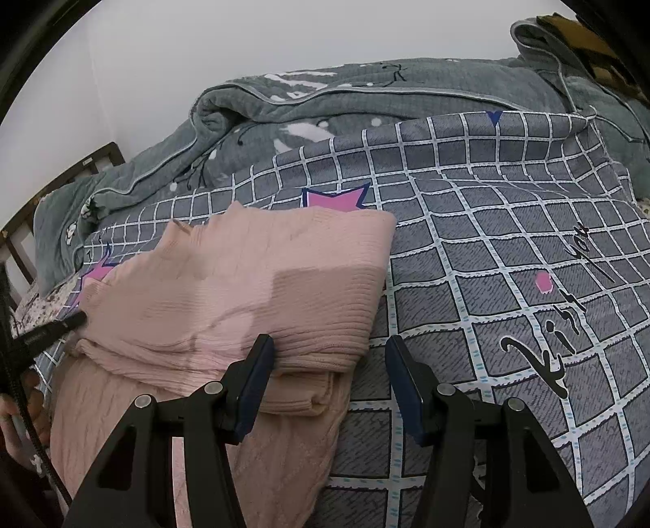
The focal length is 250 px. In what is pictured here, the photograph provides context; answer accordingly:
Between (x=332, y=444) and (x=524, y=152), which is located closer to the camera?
(x=332, y=444)

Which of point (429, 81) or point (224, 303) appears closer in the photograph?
point (224, 303)

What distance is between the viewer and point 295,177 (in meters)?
0.321

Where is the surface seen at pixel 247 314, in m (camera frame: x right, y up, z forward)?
(-0.048, -0.022, 0.141)

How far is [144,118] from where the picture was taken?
2.150 ft

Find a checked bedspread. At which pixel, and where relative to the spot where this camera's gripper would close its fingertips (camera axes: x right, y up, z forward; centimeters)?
(508, 264), offset (12.4, 4.5, 1.4)

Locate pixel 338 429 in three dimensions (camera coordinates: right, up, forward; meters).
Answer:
(0.004, -0.067, 0.095)

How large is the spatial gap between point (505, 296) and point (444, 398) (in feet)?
0.313

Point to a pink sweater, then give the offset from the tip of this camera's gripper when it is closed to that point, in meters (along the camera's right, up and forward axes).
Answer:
(252,293), offset (-0.051, 0.026, 0.027)

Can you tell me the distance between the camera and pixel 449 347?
112 millimetres

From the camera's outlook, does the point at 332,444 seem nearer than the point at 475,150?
Yes

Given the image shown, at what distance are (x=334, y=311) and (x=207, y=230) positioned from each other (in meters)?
0.226

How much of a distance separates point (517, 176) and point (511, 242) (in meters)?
0.152

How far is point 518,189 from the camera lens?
0.659ft

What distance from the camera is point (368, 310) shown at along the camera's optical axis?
12.4 cm

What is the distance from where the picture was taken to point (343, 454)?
3.46 inches

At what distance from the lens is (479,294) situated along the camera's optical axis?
0.131m

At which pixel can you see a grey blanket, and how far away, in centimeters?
(366, 106), 28.7 centimeters

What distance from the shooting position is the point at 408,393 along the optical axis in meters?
0.076

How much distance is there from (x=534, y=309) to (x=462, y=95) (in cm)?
29.4
